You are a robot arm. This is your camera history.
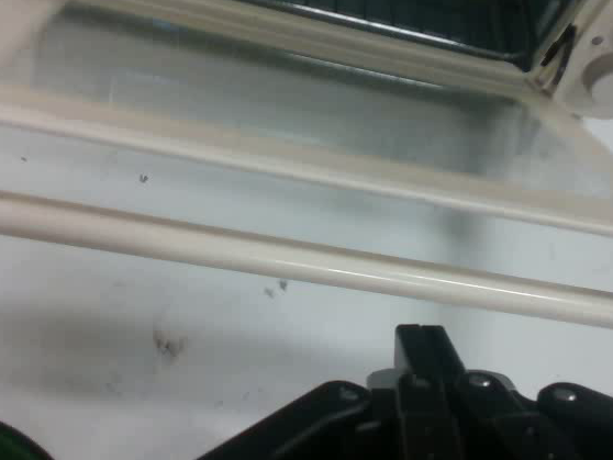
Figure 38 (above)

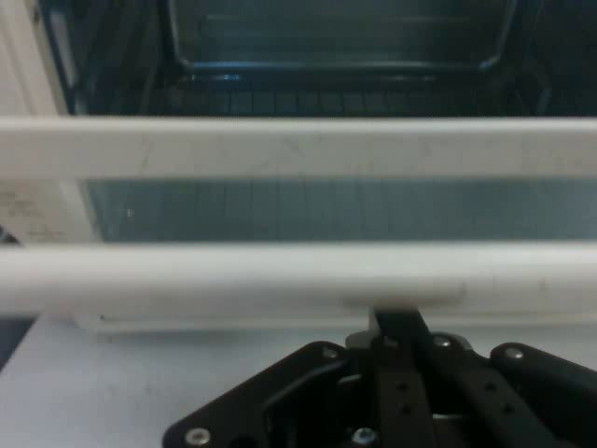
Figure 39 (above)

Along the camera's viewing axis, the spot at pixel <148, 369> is 422 millimeters out.
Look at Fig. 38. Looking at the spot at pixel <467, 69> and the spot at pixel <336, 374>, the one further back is the spot at pixel <467, 69>.
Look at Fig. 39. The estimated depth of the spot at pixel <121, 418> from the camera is 394 millimeters.
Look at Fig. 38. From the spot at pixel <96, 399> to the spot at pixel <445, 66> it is 363 millimeters.
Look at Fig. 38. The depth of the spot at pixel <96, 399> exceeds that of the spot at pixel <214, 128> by 75 millimeters.
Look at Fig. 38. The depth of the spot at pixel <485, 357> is 449 millimeters.
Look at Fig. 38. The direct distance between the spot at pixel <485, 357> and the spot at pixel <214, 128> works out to 257 millimeters.
